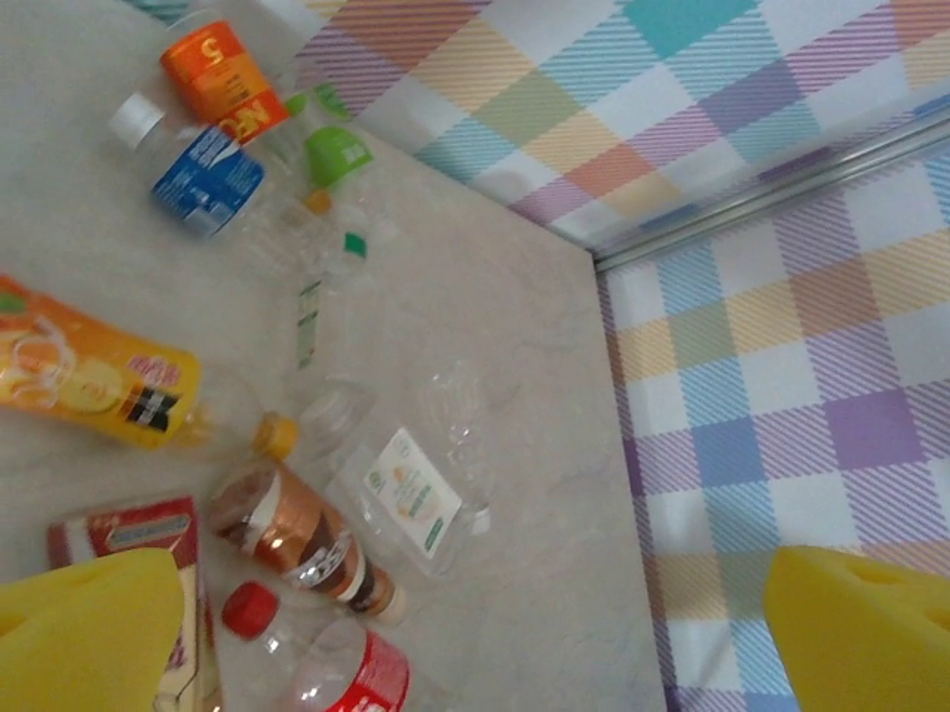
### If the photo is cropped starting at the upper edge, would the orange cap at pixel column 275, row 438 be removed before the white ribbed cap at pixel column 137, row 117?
no

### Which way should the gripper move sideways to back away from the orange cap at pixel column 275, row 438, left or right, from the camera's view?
right

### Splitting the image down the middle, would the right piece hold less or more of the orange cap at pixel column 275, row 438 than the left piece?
less

